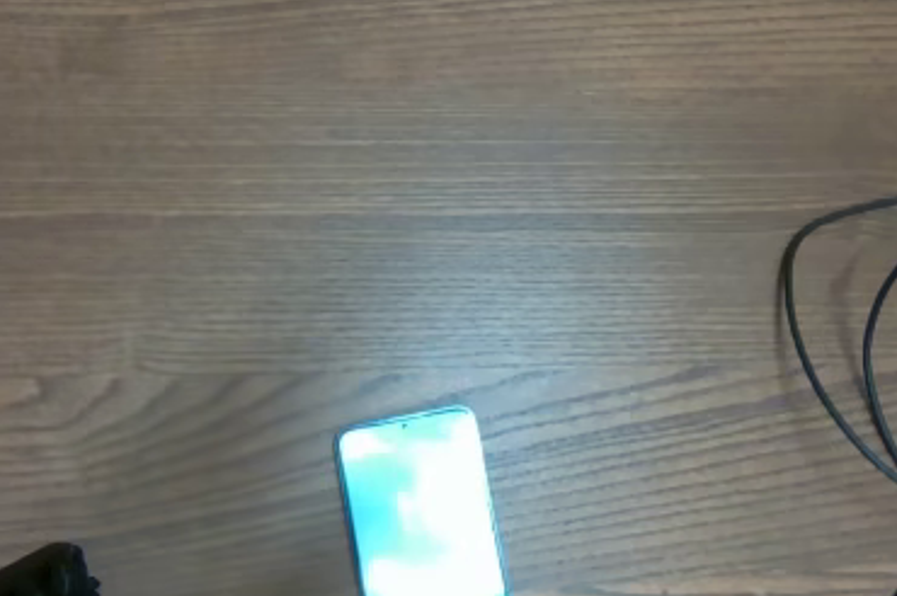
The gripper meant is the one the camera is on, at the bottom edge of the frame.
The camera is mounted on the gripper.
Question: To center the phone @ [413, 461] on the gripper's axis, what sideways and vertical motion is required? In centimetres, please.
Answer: It's 3.4 cm to the left and 18.7 cm down in the gripper's frame.

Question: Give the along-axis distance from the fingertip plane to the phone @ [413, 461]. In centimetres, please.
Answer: Something like 27.2 cm.

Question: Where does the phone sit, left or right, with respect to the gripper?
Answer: For the phone, it's left.

